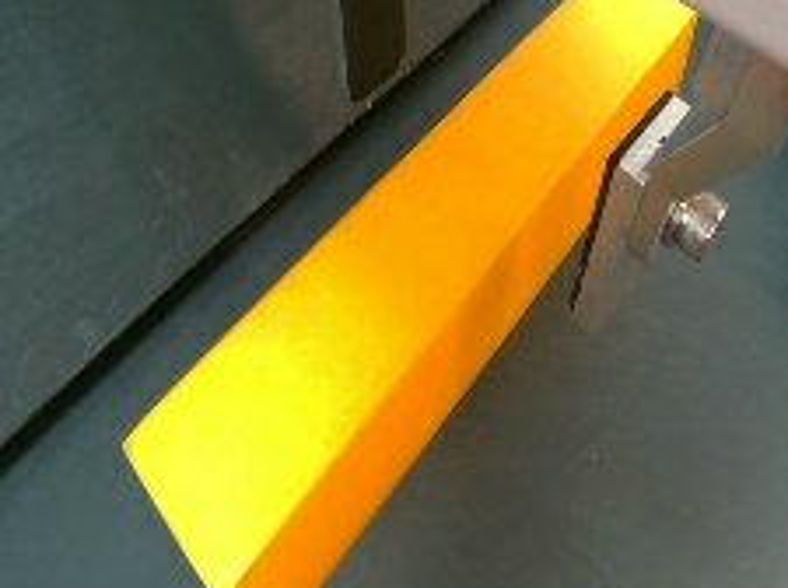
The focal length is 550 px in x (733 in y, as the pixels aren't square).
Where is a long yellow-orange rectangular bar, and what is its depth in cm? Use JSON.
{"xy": [267, 463], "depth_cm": 11.3}
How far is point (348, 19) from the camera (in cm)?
13.6
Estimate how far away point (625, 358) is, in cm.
16.5
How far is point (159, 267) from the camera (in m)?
0.168
